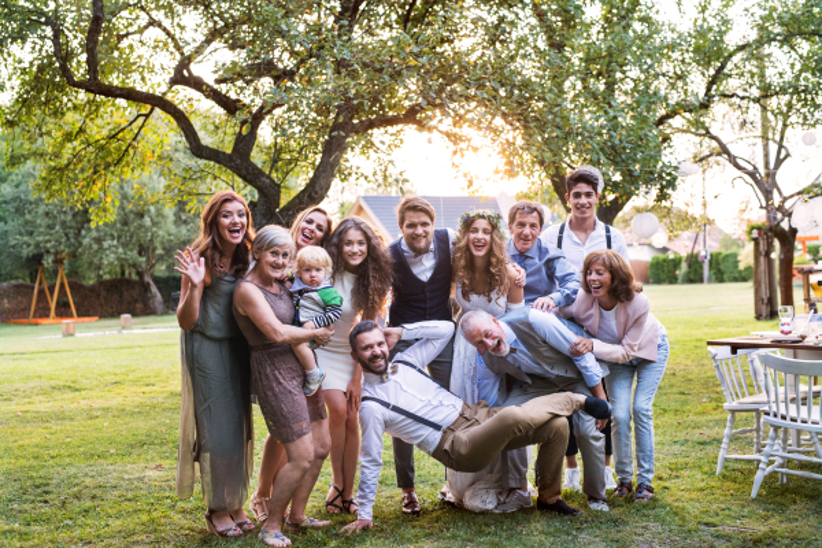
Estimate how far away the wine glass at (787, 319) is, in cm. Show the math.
Edge pixels: (786, 304), (786, 334)
Real size ≈ 24.6 cm
Size in the image = 334 - 304 = 30 px
Focal length ≈ 710 px
Distance from the camera = focal length × real size / size in the image = 710 × 24.6 / 30 = 582.2 cm
